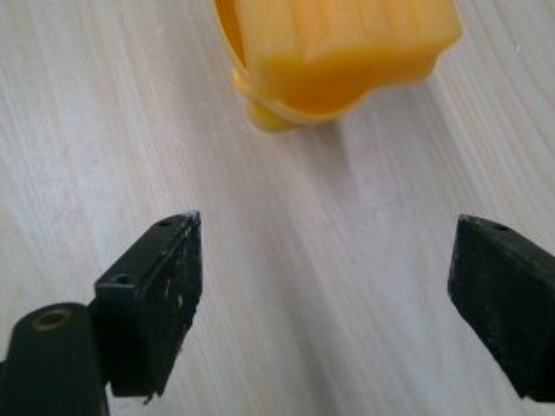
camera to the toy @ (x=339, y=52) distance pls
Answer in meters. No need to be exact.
0.12 m from the camera.

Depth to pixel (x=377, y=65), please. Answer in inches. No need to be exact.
About 5 in.

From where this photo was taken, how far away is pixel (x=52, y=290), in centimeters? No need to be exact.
18 cm from the camera.

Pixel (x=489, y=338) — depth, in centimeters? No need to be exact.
The depth is 8 cm.

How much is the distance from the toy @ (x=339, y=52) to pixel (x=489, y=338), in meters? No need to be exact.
~0.09 m

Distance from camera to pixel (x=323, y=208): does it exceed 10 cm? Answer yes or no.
Yes

